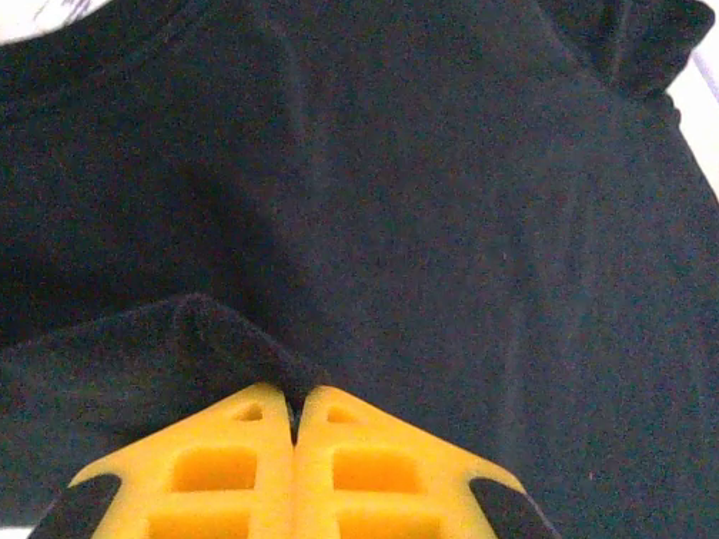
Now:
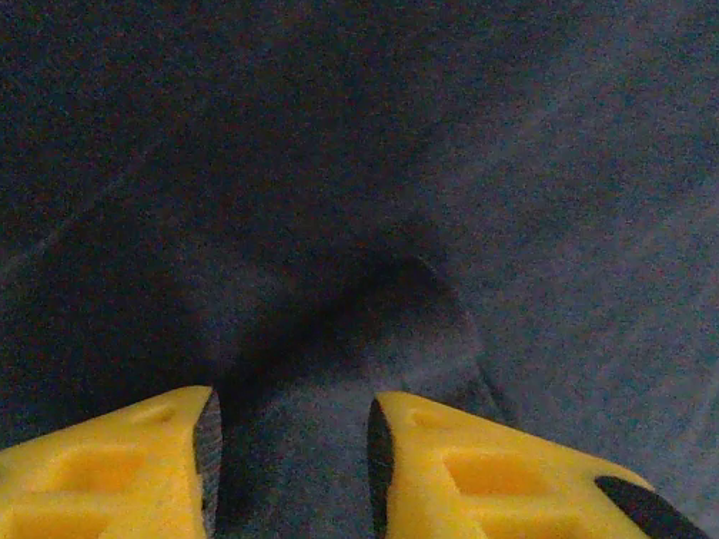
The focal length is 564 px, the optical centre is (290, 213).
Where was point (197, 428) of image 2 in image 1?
on the gripper
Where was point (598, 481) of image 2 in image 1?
on the gripper
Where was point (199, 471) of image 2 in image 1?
on the gripper
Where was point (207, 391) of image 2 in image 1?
on the gripper
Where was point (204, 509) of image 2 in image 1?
on the gripper
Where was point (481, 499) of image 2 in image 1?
on the gripper
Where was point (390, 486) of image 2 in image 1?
on the gripper
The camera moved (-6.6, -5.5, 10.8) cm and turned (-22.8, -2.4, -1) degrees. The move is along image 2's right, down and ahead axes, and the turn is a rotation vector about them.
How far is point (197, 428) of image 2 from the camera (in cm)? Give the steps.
In image 1: it moves with the camera, so can't triangulate
Depth by eye ≈ 7.7 cm
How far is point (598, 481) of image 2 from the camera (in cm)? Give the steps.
In image 1: it moves with the camera, so can't triangulate
Depth by eye ≈ 6.3 cm
